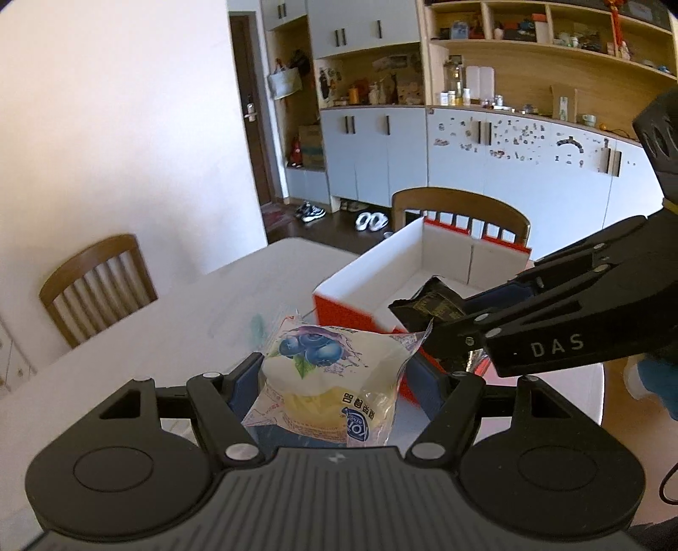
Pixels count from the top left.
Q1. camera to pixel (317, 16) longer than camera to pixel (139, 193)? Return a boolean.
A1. true

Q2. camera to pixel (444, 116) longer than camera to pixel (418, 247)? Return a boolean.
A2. true

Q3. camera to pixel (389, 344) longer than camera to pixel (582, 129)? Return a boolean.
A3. false

